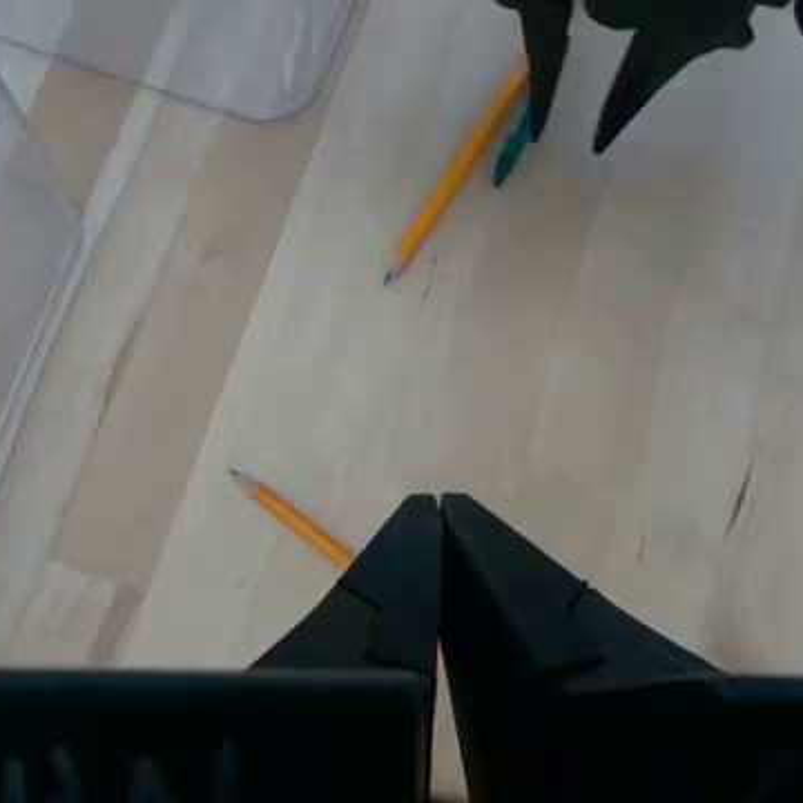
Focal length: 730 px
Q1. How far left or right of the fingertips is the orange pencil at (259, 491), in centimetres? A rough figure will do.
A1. left 6 centimetres

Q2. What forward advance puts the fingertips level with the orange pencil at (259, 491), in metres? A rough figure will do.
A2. roughly 0.19 metres

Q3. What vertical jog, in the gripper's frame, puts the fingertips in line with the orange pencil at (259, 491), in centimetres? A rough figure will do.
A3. down 9 centimetres

